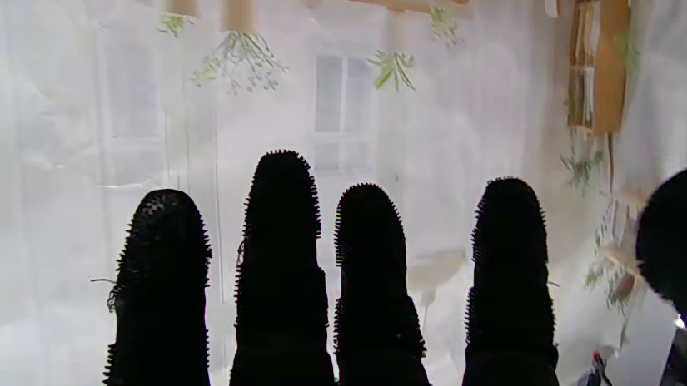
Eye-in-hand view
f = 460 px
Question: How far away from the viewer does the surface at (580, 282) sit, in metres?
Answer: 1.04 m

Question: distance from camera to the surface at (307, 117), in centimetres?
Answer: 55 cm

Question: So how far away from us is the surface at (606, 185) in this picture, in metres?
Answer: 0.99 m

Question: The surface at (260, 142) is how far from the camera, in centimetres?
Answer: 53 cm

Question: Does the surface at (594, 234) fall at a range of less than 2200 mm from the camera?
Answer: yep

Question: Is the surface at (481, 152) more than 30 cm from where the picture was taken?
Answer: yep

